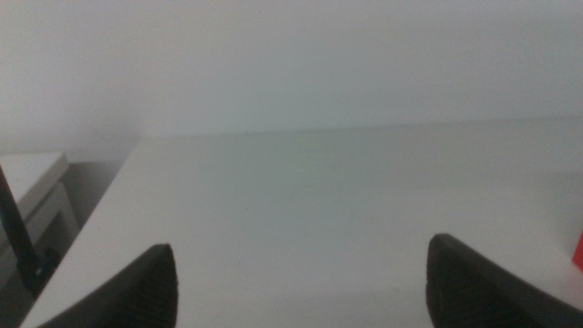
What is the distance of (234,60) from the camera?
0.606 m

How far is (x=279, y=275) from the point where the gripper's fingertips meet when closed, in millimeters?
273

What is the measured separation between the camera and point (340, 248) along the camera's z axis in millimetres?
412

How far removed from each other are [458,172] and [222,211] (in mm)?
301

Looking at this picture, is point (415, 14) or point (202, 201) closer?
point (202, 201)

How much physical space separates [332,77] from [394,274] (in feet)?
1.122

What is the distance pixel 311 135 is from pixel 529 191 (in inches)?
12.25

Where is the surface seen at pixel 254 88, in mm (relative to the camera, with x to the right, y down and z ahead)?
(-63, -118, 628)

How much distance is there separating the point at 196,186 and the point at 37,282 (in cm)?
20.9

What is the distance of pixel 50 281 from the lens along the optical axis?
38.8 cm

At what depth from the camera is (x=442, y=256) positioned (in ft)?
0.351

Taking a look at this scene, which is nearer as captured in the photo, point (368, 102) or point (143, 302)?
point (143, 302)

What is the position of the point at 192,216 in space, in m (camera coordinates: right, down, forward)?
(-0.118, 0.057, 0.472)

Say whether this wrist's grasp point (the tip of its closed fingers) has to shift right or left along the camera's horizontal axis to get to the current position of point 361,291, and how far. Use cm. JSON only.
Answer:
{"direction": "right", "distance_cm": 5.3}

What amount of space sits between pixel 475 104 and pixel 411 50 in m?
0.140

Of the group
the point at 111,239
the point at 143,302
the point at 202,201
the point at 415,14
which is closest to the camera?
the point at 143,302

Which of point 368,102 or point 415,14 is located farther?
point 368,102

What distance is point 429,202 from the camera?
47.4 cm

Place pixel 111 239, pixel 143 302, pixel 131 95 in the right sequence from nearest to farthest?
1. pixel 143 302
2. pixel 111 239
3. pixel 131 95

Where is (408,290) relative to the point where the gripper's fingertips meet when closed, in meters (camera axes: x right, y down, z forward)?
(0.094, 0.079, 0.239)

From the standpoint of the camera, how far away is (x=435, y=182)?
511 millimetres

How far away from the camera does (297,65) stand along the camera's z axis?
24.11 inches

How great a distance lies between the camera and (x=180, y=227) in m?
0.456

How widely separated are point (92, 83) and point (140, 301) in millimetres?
610

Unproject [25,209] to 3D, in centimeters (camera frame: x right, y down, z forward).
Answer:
(-33.9, 5.4, 51.8)

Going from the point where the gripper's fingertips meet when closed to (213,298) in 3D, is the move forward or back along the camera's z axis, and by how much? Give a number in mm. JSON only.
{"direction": "forward", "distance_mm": 242}

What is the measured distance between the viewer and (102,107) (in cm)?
63.6
